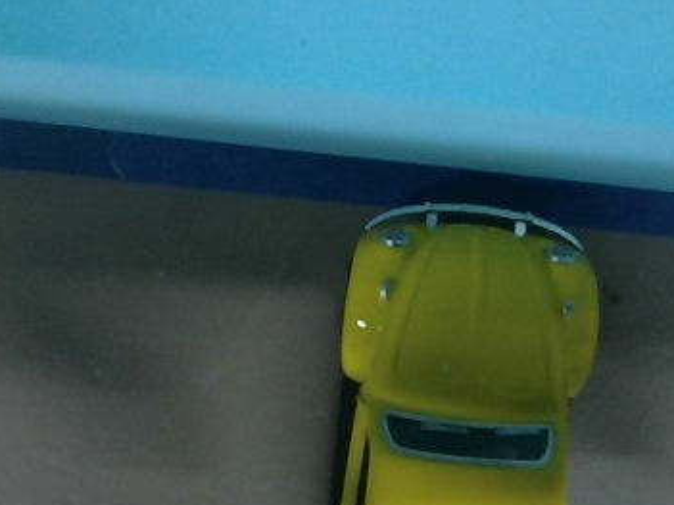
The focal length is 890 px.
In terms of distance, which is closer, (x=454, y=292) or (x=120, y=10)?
(x=454, y=292)

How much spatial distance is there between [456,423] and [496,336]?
1.7cm

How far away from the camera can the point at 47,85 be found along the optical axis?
0.606 feet

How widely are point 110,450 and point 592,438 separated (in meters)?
0.101

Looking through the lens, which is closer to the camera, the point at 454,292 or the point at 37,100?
the point at 454,292

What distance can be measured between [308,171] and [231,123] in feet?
0.059

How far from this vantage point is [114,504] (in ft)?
0.614

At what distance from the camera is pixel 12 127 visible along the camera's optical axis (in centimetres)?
18.7

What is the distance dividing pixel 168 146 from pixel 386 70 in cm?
4.7

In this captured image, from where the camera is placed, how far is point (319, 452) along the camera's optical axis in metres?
0.186

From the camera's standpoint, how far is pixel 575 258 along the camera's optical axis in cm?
16.4

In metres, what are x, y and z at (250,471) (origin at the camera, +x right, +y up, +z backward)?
(-0.018, -0.046, -0.186)

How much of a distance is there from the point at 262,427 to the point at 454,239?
58mm

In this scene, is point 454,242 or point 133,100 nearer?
point 454,242

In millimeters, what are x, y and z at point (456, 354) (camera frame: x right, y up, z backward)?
(21, -18, -157)

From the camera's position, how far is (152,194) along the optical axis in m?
0.186

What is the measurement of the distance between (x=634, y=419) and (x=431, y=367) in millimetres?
55

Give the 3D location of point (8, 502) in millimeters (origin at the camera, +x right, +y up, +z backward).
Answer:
(-68, -52, -188)

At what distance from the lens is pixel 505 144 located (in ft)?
0.596

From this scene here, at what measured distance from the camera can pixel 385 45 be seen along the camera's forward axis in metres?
0.182

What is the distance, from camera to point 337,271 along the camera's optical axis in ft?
0.609
